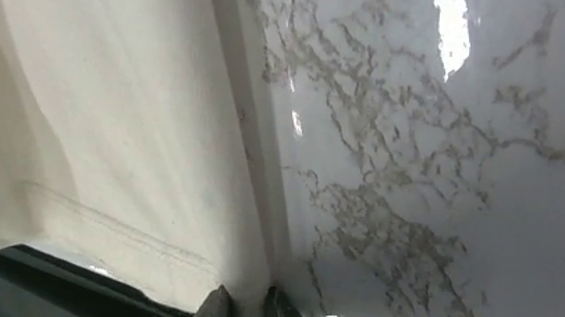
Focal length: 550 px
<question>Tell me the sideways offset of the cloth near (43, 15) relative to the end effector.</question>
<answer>left: 2.2 inches</answer>
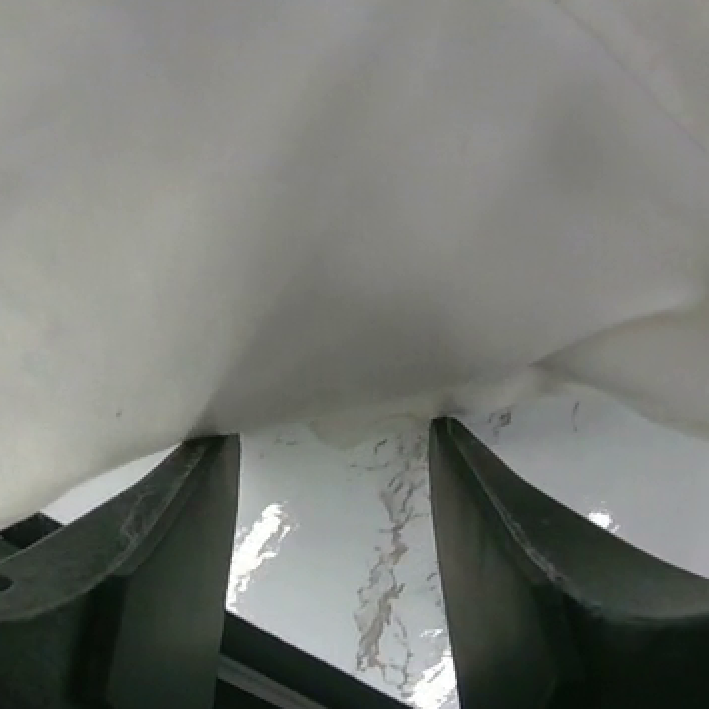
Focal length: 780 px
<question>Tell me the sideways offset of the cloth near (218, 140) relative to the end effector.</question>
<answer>left: 0.7 inches</answer>
